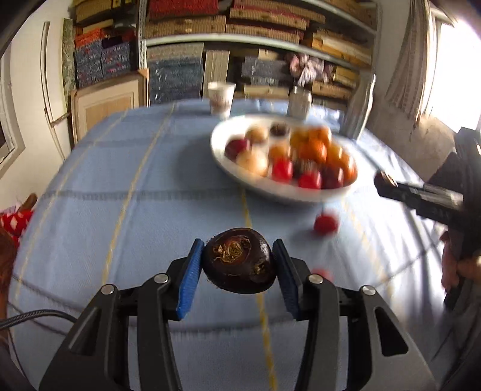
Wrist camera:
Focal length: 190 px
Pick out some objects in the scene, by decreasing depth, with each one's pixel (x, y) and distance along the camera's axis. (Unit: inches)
1. wicker box: [321, 88], 42.8 in
2. wicker box: [216, 62], 40.1 in
3. wicker box: [195, 50], 36.4 in
4. white paper cup: [220, 94], 16.1 in
5. white bowl: [236, 127], 13.4 in
6. orange fruit: [299, 136], 12.3 in
7. orange fruit: [334, 152], 11.1 in
8. red fruit: [235, 146], 10.4 in
9. red fruit: [282, 171], 9.5 in
10. red fruit: [334, 178], 8.9 in
11. red fruit: [312, 180], 8.8 in
12. red fruit: [324, 224], 7.5 in

